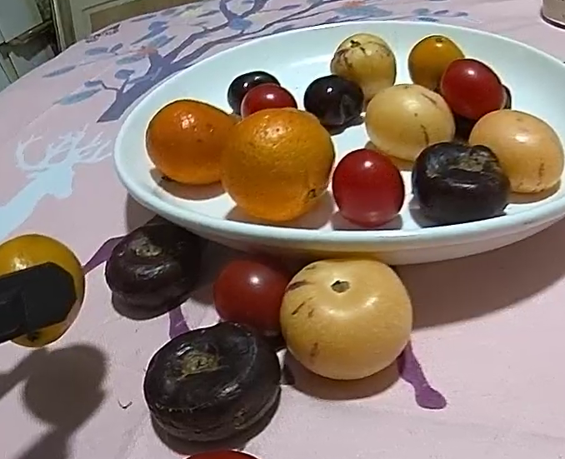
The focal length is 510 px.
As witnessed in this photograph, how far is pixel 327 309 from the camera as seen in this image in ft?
0.488

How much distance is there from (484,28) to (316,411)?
16.47 inches

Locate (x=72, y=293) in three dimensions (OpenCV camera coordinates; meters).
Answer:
(-0.063, 0.018, 0.145)

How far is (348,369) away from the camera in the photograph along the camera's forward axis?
0.483 feet

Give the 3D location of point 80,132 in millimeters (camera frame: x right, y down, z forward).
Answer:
(-155, -82, 380)

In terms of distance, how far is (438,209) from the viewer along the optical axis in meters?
0.193

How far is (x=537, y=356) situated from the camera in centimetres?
15.6

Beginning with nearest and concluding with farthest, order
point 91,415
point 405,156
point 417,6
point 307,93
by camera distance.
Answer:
point 91,415 → point 405,156 → point 307,93 → point 417,6

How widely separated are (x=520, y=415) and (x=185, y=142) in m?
0.176

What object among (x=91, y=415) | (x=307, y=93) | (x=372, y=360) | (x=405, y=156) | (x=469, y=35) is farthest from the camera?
(x=469, y=35)

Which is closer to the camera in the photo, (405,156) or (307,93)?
(405,156)

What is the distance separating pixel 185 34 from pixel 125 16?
1056mm

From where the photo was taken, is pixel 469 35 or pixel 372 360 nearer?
pixel 372 360

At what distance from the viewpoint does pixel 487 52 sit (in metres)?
0.309

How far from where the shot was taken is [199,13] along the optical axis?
626 millimetres

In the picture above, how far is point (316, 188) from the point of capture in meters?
0.202

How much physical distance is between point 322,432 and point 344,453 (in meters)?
0.010

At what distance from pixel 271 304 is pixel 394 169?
0.073 metres

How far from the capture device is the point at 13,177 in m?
0.340

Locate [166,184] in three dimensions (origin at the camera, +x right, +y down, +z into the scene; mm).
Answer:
(-56, -23, 248)

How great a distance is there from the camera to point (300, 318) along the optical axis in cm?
15.0

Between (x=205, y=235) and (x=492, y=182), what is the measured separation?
4.40 inches
